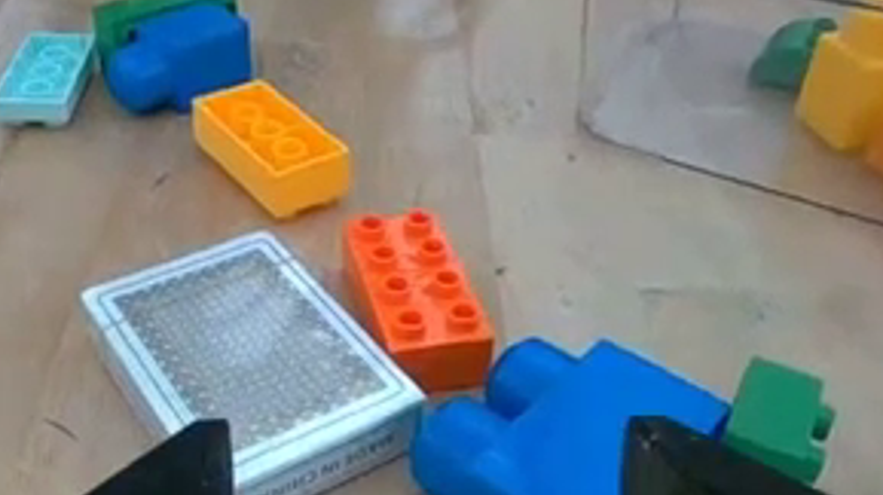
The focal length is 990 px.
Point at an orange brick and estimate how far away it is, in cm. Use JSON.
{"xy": [417, 300], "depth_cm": 29.9}
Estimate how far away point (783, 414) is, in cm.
24.7
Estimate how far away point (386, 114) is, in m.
0.425
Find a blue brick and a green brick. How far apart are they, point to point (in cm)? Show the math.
Blue brick: pixel (517, 459), depth: about 23.6 cm
Green brick: pixel (783, 420), depth: about 24.5 cm
Offset in the image plane: about 6.9 cm
Depth offset = 24.5 - 23.6 = 0.9 cm
Distance = sqrt(offset in the image plane^2 + depth offset^2) = sqrt(6.9^2 + 0.9^2) = 7.0 cm
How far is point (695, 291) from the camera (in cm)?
33.5
